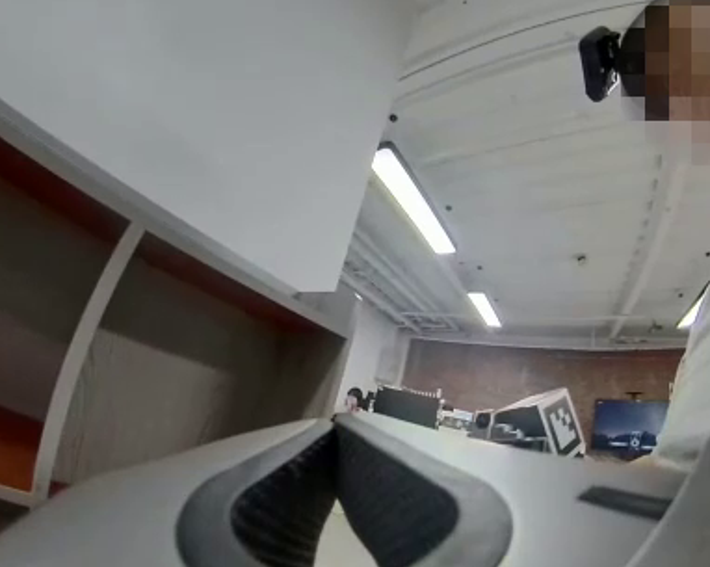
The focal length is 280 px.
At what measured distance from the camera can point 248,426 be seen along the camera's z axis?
34.4cm

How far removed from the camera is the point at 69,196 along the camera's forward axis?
0.137 m

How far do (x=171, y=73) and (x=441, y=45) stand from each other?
1.459 meters

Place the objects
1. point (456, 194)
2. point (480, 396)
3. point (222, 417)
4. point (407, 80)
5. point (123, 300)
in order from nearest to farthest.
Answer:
point (123, 300), point (222, 417), point (407, 80), point (456, 194), point (480, 396)

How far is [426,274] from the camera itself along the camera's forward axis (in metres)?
3.485

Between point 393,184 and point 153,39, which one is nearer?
point 153,39

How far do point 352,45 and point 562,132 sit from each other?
1506 mm

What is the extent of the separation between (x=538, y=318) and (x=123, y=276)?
15.093 feet

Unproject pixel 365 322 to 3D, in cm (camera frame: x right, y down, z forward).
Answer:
(17.4, 63.8, 457.6)

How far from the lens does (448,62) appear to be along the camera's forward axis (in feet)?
4.055

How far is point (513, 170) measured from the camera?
176.8cm

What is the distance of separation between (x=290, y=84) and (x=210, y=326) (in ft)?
1.447

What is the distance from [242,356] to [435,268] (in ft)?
10.368

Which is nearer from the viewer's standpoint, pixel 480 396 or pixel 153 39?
pixel 153 39

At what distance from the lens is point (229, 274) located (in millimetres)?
221

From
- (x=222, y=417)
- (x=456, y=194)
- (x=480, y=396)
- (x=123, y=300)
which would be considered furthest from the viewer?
(x=480, y=396)

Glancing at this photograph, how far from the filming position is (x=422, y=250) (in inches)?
118.08

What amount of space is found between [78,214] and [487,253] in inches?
120.81

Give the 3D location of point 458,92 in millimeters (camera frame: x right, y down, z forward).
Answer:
(606, -1071, 1382)

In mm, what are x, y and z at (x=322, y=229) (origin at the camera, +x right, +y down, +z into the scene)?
(-57, -97, 492)

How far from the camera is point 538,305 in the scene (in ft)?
11.333

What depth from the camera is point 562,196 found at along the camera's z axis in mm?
1820

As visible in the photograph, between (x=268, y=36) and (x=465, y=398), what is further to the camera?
(x=465, y=398)
